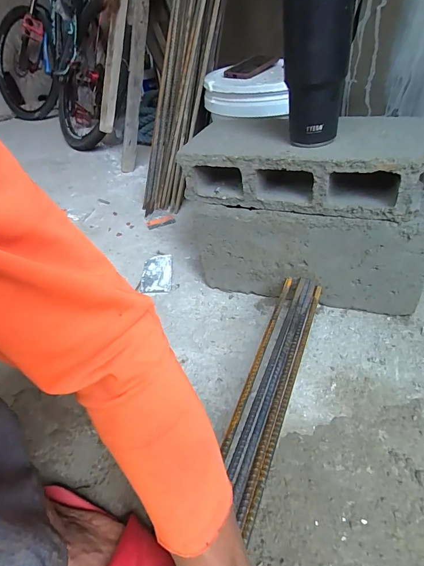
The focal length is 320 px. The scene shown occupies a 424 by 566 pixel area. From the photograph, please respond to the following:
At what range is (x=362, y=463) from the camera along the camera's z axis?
448mm

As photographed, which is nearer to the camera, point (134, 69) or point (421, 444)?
point (421, 444)

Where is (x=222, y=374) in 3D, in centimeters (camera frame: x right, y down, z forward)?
(1.7, 15.7, 56.8)

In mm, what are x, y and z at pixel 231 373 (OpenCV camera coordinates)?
(33, 154, 567)

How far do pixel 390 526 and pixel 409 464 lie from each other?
0.080 metres

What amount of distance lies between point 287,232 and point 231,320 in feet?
0.696

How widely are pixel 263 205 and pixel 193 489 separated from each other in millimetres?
444

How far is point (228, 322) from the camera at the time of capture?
2.142ft

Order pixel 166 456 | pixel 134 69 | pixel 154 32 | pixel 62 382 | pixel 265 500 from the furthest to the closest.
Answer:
1. pixel 154 32
2. pixel 134 69
3. pixel 265 500
4. pixel 166 456
5. pixel 62 382

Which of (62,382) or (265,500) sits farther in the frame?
(265,500)

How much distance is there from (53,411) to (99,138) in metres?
1.435

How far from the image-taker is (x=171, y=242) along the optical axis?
2.869 feet

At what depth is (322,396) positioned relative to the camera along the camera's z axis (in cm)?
51.8

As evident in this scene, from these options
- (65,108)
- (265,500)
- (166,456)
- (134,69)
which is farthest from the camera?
(65,108)

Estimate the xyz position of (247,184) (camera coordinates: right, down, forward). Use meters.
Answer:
(0.060, -0.169, 0.543)

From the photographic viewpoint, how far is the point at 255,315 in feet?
2.144

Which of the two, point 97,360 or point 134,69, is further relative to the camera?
point 134,69

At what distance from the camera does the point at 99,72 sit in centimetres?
151.7

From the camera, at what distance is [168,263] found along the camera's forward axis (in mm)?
784

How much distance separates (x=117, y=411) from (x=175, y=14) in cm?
87.6

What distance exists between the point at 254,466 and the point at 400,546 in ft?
0.613

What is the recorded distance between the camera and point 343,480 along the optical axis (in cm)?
43.8

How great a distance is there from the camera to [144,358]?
0.714ft
